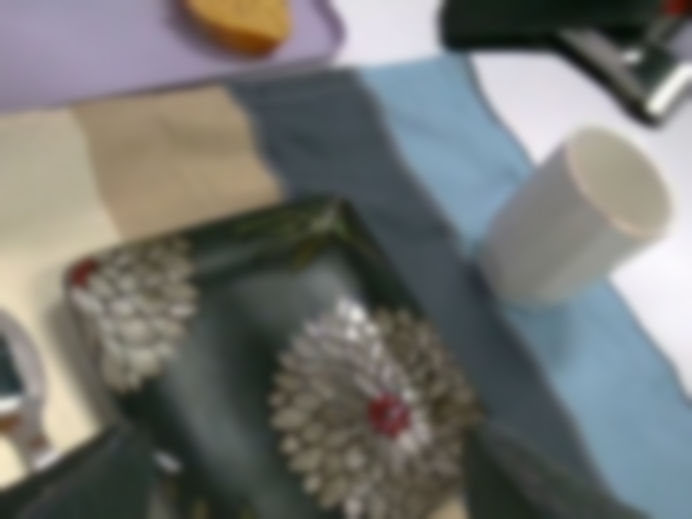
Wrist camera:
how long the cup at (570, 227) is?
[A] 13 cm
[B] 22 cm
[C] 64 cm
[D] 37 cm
[A]
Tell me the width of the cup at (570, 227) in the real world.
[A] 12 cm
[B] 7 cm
[B]
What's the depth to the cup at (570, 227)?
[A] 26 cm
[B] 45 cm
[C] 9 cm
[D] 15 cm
[B]
